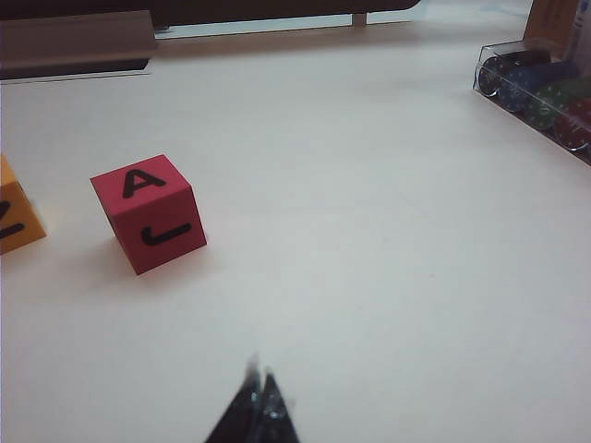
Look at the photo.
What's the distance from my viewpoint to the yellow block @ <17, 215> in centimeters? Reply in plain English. Depth: 29.2 centimetres.
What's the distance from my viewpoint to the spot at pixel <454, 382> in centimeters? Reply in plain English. Depth: 20.9 centimetres.
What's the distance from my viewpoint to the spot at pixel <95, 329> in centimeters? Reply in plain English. Depth: 24.4 centimetres.
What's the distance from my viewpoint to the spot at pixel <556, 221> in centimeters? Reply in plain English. Depth: 30.0 centimetres.
